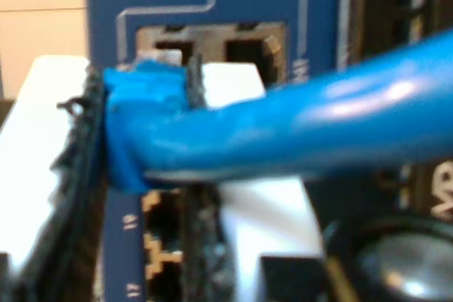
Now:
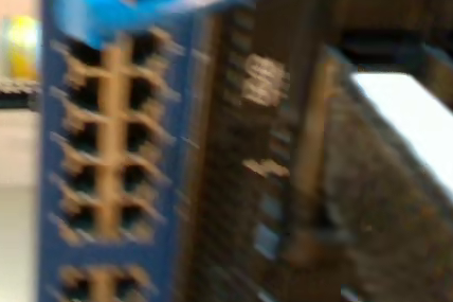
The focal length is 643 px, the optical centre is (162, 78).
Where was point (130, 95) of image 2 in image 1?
hidden
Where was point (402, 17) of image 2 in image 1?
out of view
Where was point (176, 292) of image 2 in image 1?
out of view
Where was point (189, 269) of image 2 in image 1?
out of view
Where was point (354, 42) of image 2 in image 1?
out of view
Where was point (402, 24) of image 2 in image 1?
out of view
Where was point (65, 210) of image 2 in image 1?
out of view
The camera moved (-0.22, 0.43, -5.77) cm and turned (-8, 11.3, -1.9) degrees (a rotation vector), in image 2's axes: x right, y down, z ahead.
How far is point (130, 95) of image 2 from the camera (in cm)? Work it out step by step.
Match in image 1: hidden, so can't triangulate
Depth ≈ 18.1 cm
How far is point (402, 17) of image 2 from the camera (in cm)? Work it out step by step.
Match in image 1: out of view, so can't triangulate
Depth ≈ 16.9 cm
